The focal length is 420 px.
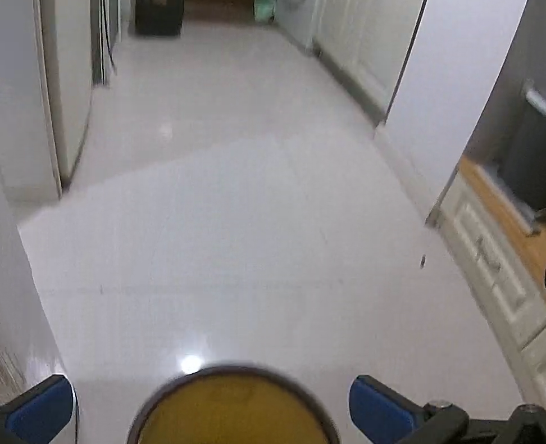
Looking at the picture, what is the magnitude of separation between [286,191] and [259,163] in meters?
0.14

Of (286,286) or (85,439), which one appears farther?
(286,286)

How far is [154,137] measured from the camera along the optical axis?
129.0cm

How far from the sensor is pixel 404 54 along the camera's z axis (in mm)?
1365

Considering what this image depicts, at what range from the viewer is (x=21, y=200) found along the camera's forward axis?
957 millimetres

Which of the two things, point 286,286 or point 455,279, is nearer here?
point 286,286

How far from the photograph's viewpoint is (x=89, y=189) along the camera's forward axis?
1.05 meters

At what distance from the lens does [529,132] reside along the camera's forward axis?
0.91 m

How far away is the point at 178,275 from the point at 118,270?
0.14 m

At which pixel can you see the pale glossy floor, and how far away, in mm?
(240, 231), 1044 mm

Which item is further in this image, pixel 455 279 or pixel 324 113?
pixel 324 113

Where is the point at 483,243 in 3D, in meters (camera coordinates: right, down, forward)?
(0.564, 0.038, 1.023)

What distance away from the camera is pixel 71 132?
102.0 cm

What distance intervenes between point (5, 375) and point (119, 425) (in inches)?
16.64

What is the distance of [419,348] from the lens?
896mm

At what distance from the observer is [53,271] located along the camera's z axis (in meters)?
0.83

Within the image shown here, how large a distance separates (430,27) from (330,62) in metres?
0.82

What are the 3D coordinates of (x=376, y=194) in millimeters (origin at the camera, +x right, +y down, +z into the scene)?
(328, -92, 1302)
